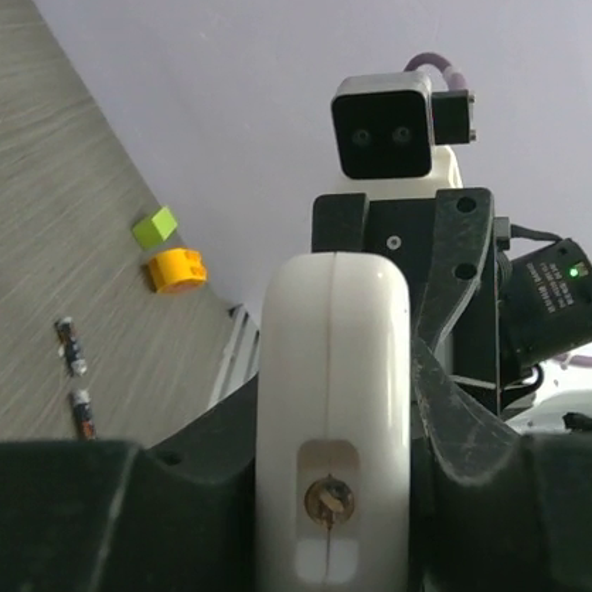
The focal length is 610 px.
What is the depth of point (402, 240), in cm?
25.1
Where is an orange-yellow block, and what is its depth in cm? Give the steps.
Position in the image: (174, 266)
Edges: (152, 277), (201, 263)
Size in pixels = √((201 - 152)² + (277 - 263)²) = 51 px
Real size ≈ 4.8 cm
Depth = focal length · real size / size in pixels = 610 · 4.8 / 51 = 57.4 cm
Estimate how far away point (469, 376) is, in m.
0.225
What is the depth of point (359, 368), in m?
0.068
